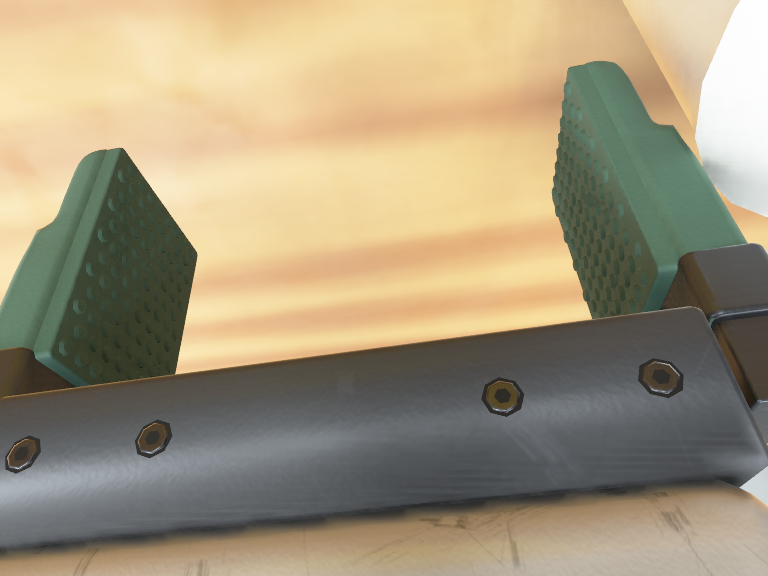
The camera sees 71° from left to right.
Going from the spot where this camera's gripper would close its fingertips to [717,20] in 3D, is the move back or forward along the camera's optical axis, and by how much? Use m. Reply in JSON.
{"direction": "back", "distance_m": 0.055}

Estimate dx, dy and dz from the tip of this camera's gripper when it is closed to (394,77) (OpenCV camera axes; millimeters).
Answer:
(10, -35, 32)

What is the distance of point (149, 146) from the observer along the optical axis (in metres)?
0.175

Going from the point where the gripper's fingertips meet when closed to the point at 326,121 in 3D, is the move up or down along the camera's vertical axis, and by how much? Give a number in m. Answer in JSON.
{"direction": "up", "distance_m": 0.026}

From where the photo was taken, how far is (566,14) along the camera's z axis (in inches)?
5.82

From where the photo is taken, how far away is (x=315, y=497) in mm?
60

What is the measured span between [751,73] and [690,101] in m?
0.014

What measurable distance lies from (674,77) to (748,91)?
0.021 meters

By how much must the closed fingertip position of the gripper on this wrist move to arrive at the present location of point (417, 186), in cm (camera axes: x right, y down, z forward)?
(1.9, -1.0, 6.8)

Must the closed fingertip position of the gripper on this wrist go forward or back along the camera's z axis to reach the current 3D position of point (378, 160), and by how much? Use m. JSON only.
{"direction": "forward", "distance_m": 0.057}

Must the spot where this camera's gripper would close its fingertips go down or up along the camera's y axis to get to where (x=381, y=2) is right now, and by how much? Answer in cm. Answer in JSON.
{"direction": "up", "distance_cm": 4.8}

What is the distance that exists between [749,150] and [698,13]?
0.022 metres

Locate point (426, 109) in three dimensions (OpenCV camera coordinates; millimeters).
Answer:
(13, -56, 170)

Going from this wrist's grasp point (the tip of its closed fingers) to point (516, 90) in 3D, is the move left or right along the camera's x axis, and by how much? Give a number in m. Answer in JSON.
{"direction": "right", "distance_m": 0.048}

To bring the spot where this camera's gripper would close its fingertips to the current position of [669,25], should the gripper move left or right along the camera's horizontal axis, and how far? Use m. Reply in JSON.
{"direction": "right", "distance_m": 0.054}

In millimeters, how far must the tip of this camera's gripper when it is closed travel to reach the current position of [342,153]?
57

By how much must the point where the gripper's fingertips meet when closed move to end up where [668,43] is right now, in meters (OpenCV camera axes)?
(0.055, -0.015, -0.036)

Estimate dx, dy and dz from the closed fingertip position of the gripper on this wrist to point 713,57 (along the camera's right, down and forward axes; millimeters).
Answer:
(52, -4, -55)

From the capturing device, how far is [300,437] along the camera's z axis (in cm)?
6.4

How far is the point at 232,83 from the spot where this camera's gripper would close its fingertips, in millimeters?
58
